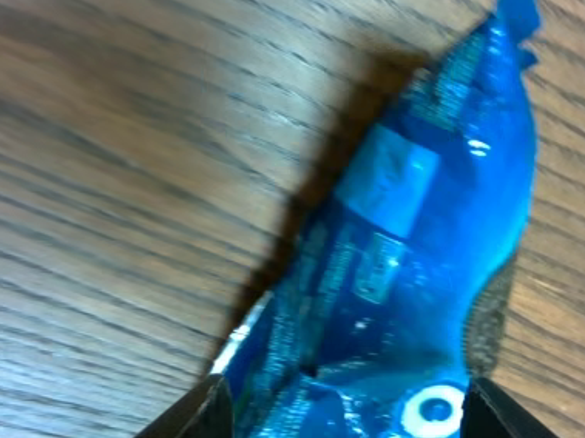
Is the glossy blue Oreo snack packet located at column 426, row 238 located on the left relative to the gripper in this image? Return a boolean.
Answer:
False
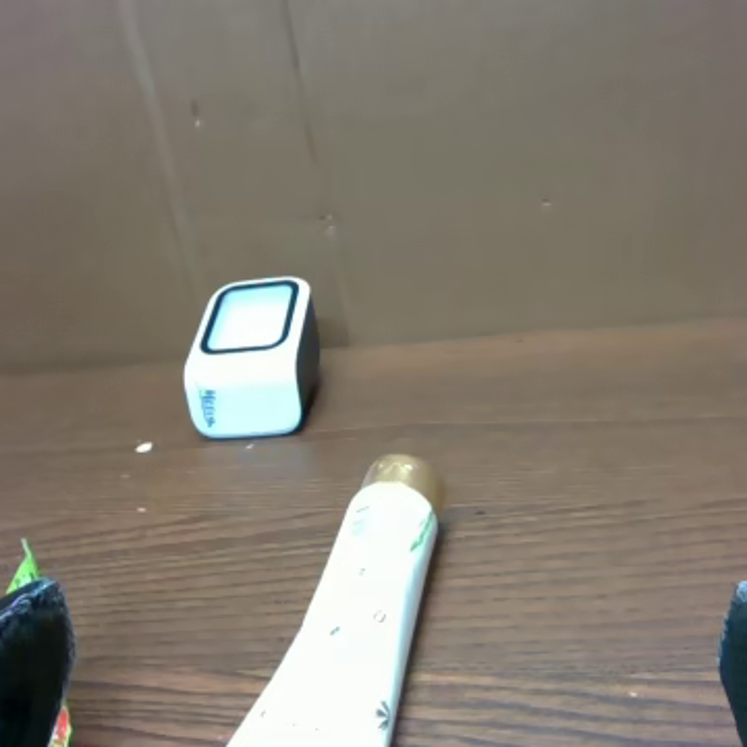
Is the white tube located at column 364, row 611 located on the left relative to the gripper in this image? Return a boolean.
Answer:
True
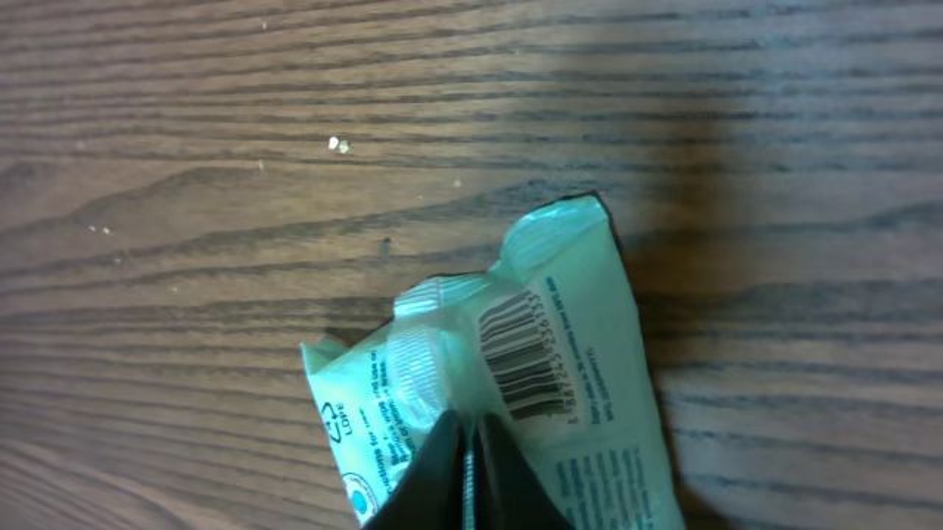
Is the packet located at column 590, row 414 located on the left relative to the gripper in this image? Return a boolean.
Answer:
False
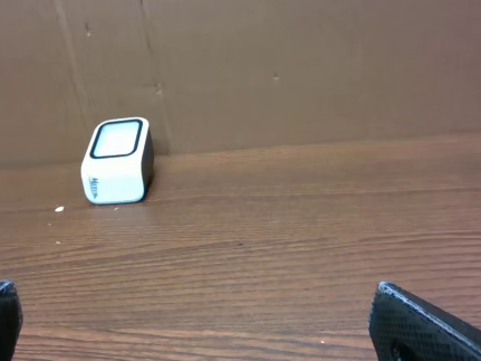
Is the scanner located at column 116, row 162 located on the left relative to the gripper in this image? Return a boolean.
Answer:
True
